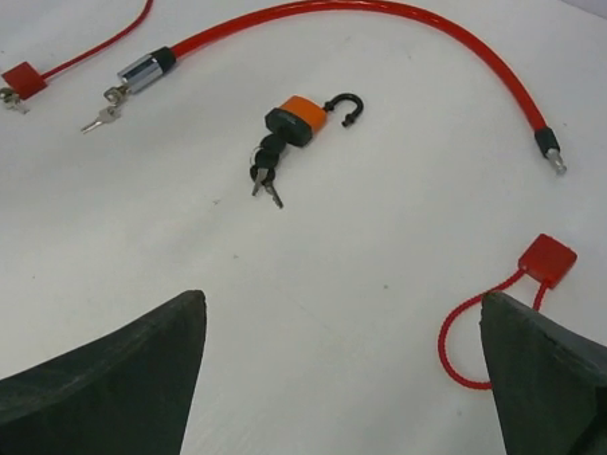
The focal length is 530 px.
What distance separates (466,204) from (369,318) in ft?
0.442

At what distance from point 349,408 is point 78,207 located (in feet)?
1.010

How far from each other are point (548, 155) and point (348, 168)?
0.587ft

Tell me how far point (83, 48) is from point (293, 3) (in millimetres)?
243

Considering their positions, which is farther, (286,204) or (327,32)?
(327,32)

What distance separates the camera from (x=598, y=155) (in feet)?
1.501

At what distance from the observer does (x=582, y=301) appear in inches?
15.27

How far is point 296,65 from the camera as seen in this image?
564 mm

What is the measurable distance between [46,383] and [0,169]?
52.3 centimetres

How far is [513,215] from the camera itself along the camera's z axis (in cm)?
43.6

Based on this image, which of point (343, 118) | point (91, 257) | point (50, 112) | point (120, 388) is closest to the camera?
point (120, 388)

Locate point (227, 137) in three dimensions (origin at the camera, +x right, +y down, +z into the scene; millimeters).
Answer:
(-73, -87, 522)

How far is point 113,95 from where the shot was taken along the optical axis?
1.824 feet

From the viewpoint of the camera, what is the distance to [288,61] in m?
0.570

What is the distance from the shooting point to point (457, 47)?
1.805ft

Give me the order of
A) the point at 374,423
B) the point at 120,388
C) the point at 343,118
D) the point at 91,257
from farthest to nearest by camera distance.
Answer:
the point at 343,118 > the point at 91,257 > the point at 374,423 > the point at 120,388

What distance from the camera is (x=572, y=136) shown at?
0.472m

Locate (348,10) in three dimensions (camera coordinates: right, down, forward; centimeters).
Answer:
(5.2, -24.9, 60.3)

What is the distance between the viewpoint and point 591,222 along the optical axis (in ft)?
1.387

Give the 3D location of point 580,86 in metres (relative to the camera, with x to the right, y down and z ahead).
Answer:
(0.275, -0.141, 0.502)

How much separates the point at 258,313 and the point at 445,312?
5.75 inches

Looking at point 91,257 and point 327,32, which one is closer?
point 91,257

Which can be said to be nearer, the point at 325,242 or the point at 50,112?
the point at 325,242
